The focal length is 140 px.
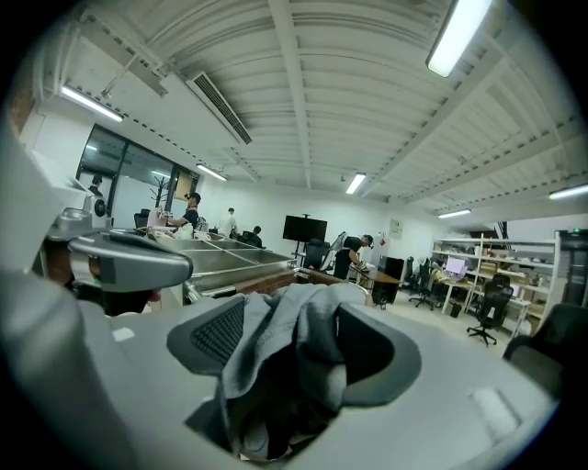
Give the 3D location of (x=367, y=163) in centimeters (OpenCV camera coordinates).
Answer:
(148.7, -135.7, 250.4)

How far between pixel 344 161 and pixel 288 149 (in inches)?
46.08

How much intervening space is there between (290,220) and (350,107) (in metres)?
2.712

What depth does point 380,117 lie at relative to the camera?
1407 millimetres

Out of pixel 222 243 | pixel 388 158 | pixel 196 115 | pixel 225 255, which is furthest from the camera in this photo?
pixel 388 158

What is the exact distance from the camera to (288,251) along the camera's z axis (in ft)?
12.025

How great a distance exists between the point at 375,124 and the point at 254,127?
1.946 m

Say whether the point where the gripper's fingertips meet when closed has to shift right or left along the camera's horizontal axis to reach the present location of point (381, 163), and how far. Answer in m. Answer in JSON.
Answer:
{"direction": "right", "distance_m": 1.756}

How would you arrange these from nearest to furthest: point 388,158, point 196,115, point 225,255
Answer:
point 225,255 → point 196,115 → point 388,158

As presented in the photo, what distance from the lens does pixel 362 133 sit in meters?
1.808

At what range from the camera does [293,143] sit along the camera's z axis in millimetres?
2345

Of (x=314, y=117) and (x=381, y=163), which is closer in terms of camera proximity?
(x=314, y=117)

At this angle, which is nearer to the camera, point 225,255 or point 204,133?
point 225,255

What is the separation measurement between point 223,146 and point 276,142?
106.6 centimetres

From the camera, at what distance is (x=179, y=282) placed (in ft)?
0.333

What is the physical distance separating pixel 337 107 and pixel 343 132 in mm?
480

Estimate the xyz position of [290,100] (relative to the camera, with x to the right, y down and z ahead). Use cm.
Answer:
(-4.7, -173.7, 146.3)

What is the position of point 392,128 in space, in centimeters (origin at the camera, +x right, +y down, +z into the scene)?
(143.3, -148.8, 150.0)

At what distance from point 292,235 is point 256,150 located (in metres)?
2.192

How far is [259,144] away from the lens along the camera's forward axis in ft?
8.303

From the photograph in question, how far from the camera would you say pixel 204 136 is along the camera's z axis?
82.04 inches

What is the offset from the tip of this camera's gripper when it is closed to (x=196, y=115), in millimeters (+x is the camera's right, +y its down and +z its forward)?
(-1535, -1862, 1427)

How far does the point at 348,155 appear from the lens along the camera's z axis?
2429 millimetres

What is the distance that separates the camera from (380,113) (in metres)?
1.354

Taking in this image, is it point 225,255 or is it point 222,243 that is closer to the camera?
point 225,255

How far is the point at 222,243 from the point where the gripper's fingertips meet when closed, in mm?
796
